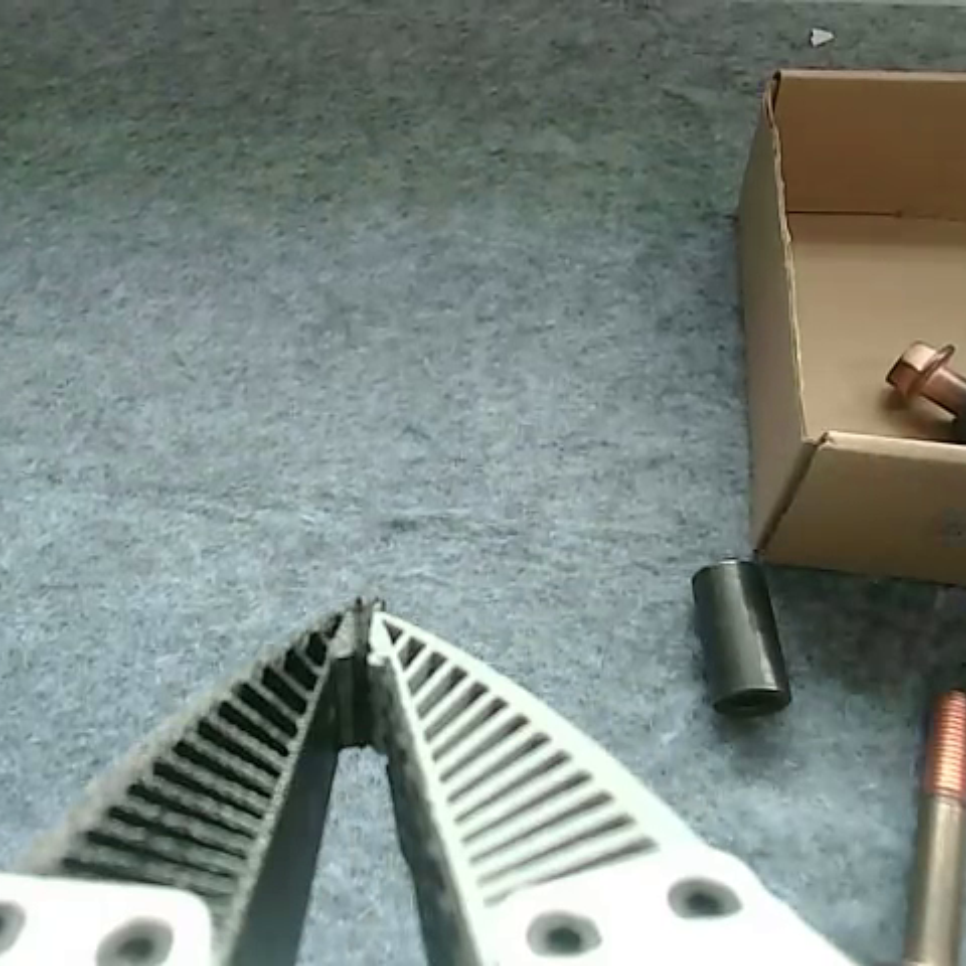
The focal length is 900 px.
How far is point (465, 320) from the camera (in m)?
0.302
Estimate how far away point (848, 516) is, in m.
0.215
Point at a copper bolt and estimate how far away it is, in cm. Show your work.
Position in the image: (922, 373)
Opposite edges: (907, 350), (962, 406)
Size in the image = √((962 - 907)² + (406 - 350)²) = 78 px
Actual size ≈ 2.1 cm
Distance = focal length · actual size / size in the image = 900 · 2.1 / 78 = 24.2 cm
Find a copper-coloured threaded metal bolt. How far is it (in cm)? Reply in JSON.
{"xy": [934, 924], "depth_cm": 18.0}
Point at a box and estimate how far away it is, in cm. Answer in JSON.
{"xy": [904, 192], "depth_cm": 30.4}
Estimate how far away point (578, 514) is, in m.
0.254
